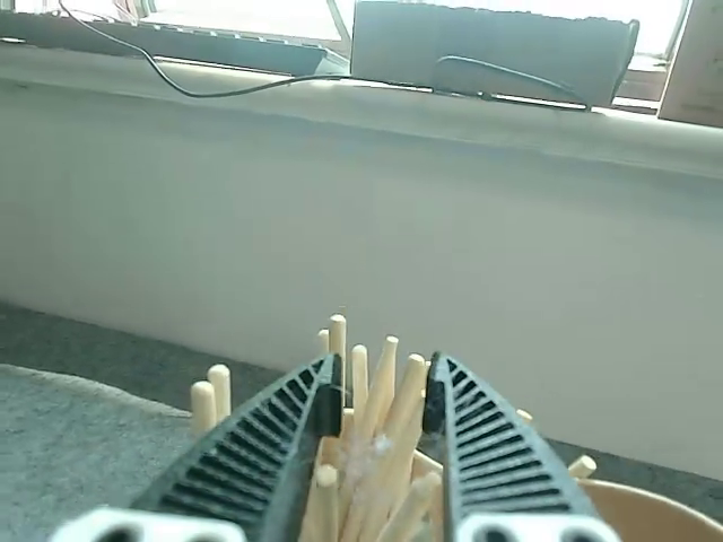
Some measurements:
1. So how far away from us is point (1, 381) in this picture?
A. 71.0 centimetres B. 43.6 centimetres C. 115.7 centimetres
B. 43.6 centimetres
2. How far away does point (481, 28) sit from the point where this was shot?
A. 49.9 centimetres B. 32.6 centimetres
B. 32.6 centimetres
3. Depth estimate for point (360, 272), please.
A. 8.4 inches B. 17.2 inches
B. 17.2 inches
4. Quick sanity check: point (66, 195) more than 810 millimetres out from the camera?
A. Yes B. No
B. No
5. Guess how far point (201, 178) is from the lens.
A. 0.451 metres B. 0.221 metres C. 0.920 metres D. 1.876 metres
A. 0.451 metres
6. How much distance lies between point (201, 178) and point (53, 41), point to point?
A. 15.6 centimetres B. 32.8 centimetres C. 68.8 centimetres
A. 15.6 centimetres
